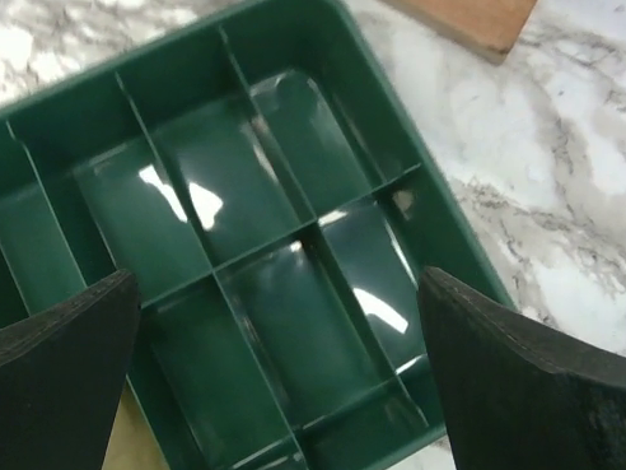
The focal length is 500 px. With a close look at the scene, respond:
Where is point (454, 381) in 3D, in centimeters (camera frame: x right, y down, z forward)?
(3.3, 3.4, 11.7)

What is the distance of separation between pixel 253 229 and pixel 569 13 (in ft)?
0.92

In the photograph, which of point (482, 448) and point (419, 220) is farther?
point (419, 220)

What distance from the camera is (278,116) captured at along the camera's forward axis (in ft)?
1.09

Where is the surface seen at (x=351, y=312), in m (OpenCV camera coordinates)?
(0.024, 0.047, 0.310)

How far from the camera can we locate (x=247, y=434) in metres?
0.31

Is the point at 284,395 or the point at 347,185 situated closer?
the point at 284,395

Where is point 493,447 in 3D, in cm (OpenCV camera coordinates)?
(3.4, 4.0, 9.5)

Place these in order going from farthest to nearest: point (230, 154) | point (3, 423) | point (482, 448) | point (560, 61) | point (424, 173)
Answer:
point (560, 61) → point (230, 154) → point (424, 173) → point (482, 448) → point (3, 423)

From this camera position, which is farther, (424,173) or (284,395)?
(284,395)

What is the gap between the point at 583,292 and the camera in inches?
13.34

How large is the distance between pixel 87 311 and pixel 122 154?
235 mm

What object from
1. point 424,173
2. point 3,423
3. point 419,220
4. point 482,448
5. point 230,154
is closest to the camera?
point 3,423

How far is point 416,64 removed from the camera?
1.144 feet

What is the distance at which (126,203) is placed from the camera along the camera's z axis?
31.9 centimetres

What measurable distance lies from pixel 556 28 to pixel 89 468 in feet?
1.29

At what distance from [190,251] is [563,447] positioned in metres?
0.27

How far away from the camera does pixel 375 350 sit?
30.9 centimetres

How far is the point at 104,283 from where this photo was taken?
128mm

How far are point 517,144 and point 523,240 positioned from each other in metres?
0.07

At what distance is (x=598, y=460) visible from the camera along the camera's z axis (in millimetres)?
63

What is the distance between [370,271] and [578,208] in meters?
0.15

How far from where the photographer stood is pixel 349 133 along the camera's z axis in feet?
1.08
